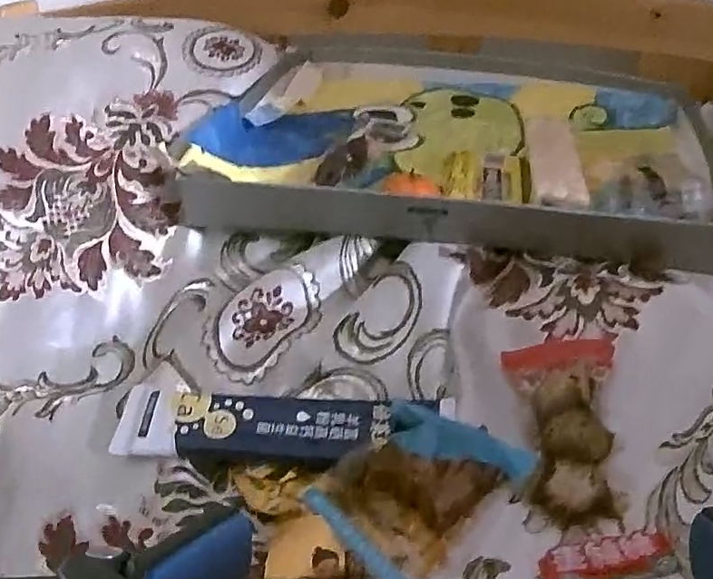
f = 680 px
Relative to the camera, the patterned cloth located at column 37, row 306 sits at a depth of 16 inches.
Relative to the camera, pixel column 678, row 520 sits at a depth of 11 inches.
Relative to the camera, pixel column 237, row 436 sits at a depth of 13 inches.
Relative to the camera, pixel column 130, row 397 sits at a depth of 14 inches.
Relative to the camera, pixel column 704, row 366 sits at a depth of 13 inches.
